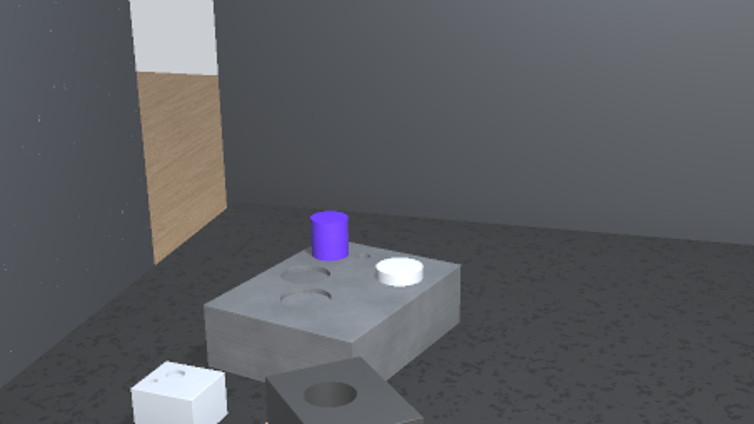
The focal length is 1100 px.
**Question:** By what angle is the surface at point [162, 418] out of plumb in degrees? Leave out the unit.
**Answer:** 0

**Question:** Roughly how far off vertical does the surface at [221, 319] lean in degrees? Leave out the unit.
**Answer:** 1

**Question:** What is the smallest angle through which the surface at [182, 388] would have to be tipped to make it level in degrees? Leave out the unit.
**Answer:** 2

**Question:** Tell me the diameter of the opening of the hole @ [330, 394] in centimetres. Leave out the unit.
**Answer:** 4.4

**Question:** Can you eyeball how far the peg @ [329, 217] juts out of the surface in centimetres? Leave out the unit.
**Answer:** 4.3

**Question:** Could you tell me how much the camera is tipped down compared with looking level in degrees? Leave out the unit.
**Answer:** 19

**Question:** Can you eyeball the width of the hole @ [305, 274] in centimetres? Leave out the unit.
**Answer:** 5.2

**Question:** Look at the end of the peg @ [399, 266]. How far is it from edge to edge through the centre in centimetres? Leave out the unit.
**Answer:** 4.9

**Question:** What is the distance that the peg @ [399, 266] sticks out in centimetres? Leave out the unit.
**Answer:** 1.2

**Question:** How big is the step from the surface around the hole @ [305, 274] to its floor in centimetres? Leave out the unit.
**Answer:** 0.6

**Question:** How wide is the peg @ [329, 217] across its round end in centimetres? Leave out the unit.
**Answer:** 4.0

